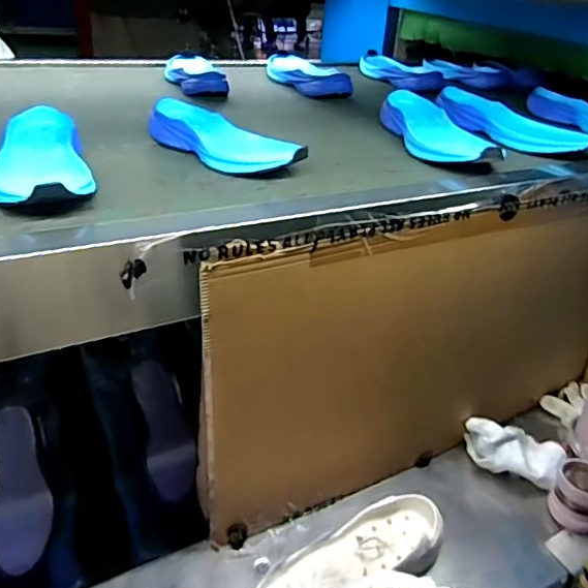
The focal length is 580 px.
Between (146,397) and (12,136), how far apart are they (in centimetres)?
46.0

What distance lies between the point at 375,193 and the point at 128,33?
74.39 inches

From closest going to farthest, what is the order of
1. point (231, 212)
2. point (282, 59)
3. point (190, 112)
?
point (231, 212), point (190, 112), point (282, 59)

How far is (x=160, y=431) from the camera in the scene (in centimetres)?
91.4

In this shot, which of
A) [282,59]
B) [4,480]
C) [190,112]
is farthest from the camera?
[282,59]

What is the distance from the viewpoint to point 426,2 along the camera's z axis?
1307mm

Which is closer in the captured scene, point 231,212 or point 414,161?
point 231,212

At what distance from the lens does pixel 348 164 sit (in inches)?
29.01

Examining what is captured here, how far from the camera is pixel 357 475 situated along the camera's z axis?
81.8 cm

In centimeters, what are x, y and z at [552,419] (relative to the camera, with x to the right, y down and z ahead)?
(43.6, 20.6, 98.4)

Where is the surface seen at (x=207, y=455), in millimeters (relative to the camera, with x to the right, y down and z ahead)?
(-93, 171, 667)

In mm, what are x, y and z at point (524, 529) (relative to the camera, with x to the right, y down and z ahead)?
(311, 311, 807)

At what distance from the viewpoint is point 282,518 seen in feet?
2.552

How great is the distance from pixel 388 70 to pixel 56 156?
0.854m

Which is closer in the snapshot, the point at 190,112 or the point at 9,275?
the point at 190,112

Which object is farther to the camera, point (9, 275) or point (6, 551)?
point (9, 275)

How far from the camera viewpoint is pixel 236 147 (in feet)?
2.266

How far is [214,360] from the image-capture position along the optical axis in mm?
601

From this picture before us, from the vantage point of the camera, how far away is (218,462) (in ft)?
2.190

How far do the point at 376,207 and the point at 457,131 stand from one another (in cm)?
30.5

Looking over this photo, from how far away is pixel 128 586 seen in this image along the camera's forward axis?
701 millimetres

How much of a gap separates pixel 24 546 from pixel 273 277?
50.3 cm

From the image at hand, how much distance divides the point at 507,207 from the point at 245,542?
1.737 feet
